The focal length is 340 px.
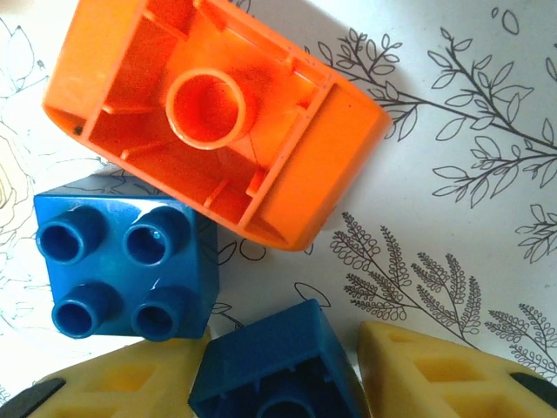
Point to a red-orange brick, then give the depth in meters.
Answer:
[209, 113], 0.071 meters

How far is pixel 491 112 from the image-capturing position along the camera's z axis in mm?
76

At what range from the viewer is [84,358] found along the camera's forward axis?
0.098m

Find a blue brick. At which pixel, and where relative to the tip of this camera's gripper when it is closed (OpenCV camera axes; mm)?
(121, 261), offset (-33, -25, -26)

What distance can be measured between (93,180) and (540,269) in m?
0.112

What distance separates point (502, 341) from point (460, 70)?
0.073m

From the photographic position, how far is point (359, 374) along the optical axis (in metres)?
0.094

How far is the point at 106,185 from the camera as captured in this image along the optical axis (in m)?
0.073

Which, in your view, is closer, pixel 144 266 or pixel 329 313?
pixel 144 266

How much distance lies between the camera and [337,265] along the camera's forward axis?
3.44 inches

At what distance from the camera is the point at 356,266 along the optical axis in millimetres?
87

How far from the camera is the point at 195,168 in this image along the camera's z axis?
72 millimetres

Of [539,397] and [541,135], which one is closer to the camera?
[539,397]

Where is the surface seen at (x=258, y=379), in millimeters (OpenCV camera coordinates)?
(-5, 34, 68)

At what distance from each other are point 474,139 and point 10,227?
0.382 feet

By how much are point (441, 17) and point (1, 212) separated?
11.4 cm

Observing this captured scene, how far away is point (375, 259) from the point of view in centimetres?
8.7

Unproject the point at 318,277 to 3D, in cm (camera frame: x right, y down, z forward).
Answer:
(1.0, 1.8, 8.8)
